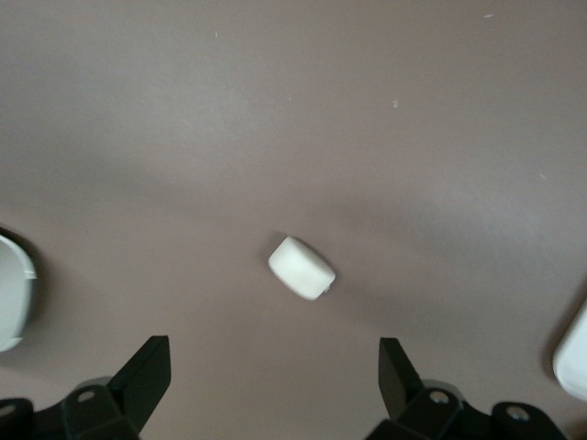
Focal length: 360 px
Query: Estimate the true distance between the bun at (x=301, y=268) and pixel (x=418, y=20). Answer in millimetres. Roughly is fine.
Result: 259 millimeters
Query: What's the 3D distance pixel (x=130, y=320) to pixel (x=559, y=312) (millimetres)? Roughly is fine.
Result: 464 millimeters
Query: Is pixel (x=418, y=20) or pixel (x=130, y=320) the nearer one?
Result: pixel (x=418, y=20)
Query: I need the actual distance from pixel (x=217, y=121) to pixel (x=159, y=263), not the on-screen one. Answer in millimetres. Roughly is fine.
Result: 160 millimeters
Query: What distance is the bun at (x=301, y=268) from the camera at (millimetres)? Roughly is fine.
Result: 346 millimeters
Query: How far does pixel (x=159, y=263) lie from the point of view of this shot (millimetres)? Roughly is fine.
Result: 374 millimeters
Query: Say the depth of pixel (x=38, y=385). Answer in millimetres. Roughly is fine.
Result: 400 millimeters
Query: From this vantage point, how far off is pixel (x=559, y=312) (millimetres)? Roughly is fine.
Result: 378 millimeters
